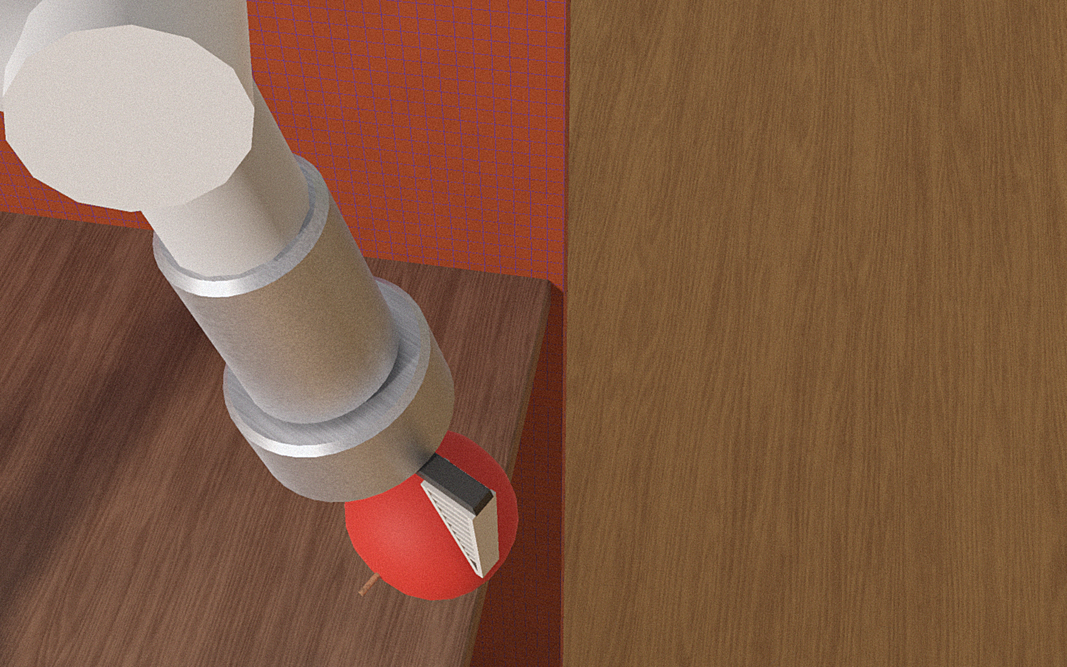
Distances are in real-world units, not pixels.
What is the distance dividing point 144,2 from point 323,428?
17.4 cm

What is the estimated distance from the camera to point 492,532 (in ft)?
1.73

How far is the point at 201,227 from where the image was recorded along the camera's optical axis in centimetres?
39.3

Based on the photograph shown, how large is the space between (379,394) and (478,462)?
105 millimetres

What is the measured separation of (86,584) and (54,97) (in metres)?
0.71

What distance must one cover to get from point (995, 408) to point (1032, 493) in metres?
0.13

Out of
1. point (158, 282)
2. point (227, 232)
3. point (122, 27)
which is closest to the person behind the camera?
point (122, 27)

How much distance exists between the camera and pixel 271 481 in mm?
1032

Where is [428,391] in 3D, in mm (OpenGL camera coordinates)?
(-34, -19, -480)

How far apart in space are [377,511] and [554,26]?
488 mm

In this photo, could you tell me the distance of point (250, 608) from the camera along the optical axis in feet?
3.18

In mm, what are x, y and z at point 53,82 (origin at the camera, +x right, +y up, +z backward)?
(-108, 56, -333)

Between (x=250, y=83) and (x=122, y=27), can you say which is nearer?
(x=122, y=27)

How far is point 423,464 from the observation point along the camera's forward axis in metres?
0.50

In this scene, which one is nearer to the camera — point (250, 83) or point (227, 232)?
point (250, 83)

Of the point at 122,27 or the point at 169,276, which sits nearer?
the point at 122,27

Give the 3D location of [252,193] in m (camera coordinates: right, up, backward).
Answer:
(-0.074, 0.037, -0.392)

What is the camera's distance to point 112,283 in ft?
3.78

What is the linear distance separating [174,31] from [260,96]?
63mm

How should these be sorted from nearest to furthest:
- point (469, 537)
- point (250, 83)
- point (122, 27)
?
point (122, 27) → point (250, 83) → point (469, 537)

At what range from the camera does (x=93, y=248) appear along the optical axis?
1176mm

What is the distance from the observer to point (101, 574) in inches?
38.81

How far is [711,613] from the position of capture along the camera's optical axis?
1.74m
